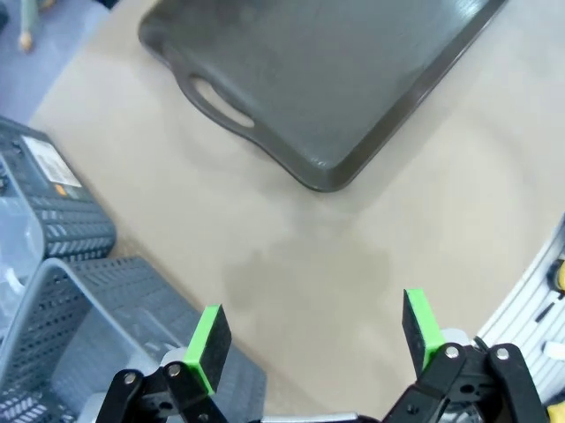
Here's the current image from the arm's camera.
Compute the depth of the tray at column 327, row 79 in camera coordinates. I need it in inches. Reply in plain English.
The tray at column 327, row 79 appears at a camera distance of 11.6 inches.
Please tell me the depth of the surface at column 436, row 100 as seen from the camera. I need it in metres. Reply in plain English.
From the viewpoint of this photo, the surface at column 436, row 100 is 0.290 metres away.
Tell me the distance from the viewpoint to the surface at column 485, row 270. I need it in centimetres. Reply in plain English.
Seen from the camera, the surface at column 485, row 270 lies at a depth of 29.2 centimetres.
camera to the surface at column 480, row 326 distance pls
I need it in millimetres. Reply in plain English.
The surface at column 480, row 326 appears at a camera distance of 294 millimetres.
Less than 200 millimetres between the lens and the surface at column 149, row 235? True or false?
false
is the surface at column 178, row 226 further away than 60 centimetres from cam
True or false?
false
